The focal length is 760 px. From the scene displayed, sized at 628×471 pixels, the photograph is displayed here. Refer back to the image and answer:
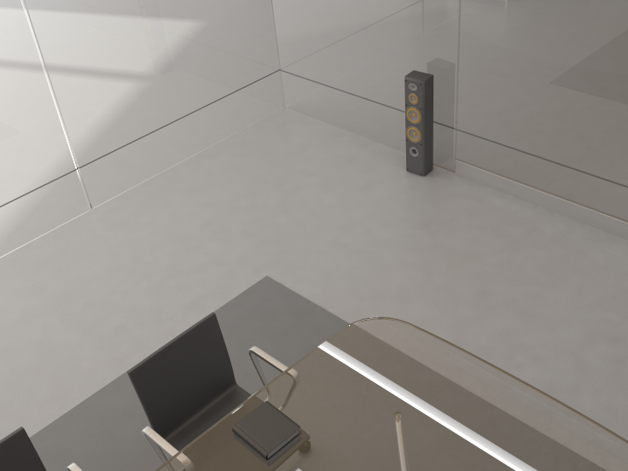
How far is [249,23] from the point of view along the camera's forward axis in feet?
18.6

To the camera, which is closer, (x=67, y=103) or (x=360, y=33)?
(x=67, y=103)

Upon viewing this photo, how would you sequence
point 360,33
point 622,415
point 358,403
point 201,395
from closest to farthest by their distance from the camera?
point 358,403 < point 201,395 < point 622,415 < point 360,33

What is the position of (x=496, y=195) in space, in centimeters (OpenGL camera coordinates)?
(119, 26, -494)

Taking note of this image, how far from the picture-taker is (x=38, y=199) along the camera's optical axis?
493 centimetres

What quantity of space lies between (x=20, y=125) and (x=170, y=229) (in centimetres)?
111

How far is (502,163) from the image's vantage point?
4853 mm

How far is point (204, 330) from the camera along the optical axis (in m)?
3.01

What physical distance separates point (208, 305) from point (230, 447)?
180 cm

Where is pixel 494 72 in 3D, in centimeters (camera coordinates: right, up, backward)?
(108, 98, -456)

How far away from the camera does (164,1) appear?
507cm

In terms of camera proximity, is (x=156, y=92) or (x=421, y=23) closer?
(x=421, y=23)

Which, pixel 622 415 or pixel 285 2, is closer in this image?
pixel 622 415

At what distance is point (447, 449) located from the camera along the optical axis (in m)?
2.48

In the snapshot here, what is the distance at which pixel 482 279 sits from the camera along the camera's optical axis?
428 cm

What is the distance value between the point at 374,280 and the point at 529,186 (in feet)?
4.08

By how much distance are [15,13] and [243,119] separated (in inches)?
78.4

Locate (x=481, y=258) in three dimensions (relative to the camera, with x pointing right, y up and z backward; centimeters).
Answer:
(98, -14, -443)

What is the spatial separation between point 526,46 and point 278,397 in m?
2.66

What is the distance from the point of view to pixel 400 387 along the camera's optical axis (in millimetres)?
2722

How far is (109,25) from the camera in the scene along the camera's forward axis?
485 centimetres

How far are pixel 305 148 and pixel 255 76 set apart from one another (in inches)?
28.6

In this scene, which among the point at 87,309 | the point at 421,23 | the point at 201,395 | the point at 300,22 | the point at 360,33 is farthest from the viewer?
the point at 300,22
